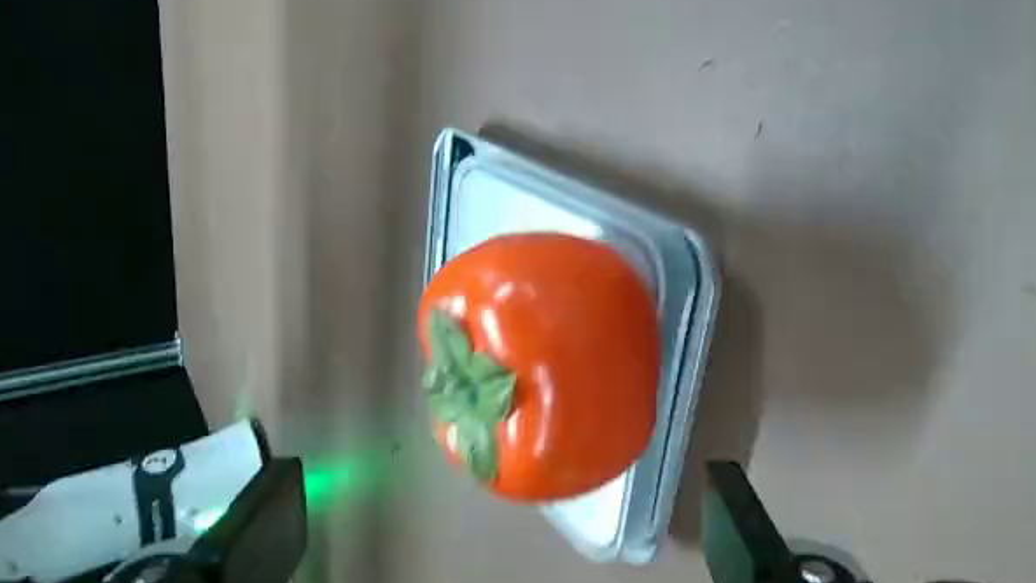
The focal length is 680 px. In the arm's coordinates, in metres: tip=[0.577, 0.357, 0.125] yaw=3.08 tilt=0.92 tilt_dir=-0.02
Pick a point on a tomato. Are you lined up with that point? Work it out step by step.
Tomato: pixel (543, 366)
Spot straight below the gripper: (807, 357)
Error right in the image ~ -0.024 m
Error up in the image ~ 0.011 m
Image right, in the arm's axes = (cos(yaw), sin(yaw)) = (cos(3.08), sin(3.08)) = (-0.998, 0.062)
Image up, in the arm's axes = (-sin(yaw), cos(yaw)) = (-0.062, -0.998)
Move = error right * image right + error up * image up = -0.024 * (-0.998, 0.062) + 0.011 * (-0.062, -0.998) = (0.023, -0.012) m
Goal = tip + move = (0.577, 0.357) + (0.023, -0.012) = (0.600, 0.345) m
Length of the move = sqrt(0.023**2 + (-0.012)**2) = 0.026 m
Lined up (within 0.02 m)? 0.026 >= 0.02, so no
